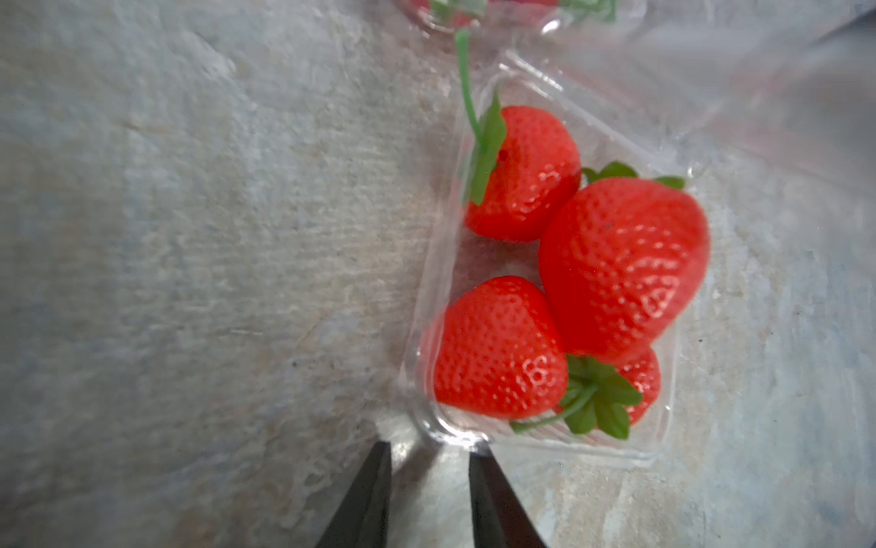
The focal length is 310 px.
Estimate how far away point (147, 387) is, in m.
0.077
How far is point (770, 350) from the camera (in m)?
0.207
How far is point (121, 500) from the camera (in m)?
0.074
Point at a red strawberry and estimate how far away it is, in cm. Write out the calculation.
Location: (500, 366)
Edge pixels: (443, 335), (565, 358)
Apparent size = √((565 - 443)² + (358 - 335)²) = 124 px
Real size ≈ 3.5 cm
Depth = focal length × real size / apparent size = 310 × 3.5 / 124 = 8.8 cm
